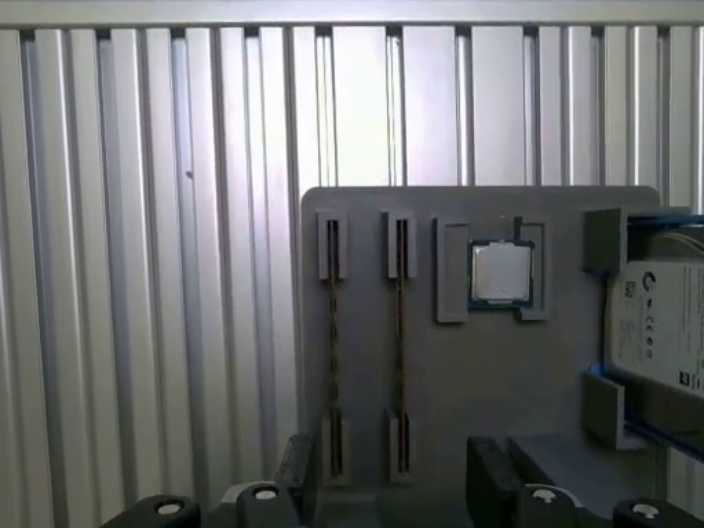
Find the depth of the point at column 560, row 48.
12.3 inches
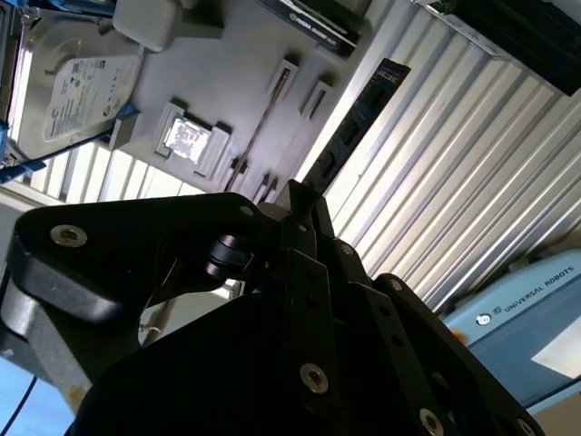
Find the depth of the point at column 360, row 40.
12.4 inches
